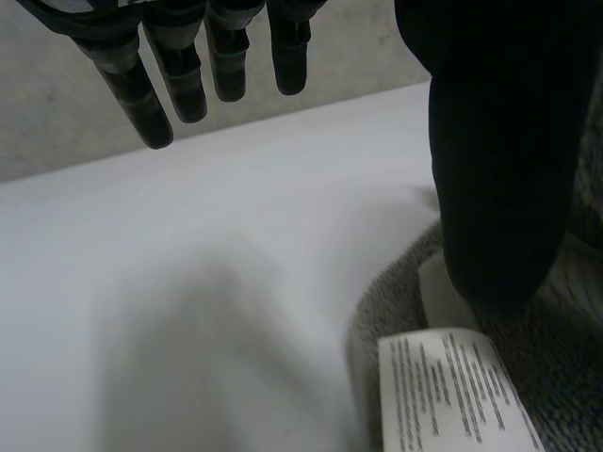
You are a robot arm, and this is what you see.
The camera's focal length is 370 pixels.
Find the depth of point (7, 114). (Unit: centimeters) 50.7 centimeters
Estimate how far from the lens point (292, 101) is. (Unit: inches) 28.3 inches
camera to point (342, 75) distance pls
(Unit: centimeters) 75.7 centimeters
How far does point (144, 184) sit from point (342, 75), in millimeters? 463 millimeters
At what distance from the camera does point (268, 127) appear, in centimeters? 65.6 centimeters
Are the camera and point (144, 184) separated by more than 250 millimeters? yes
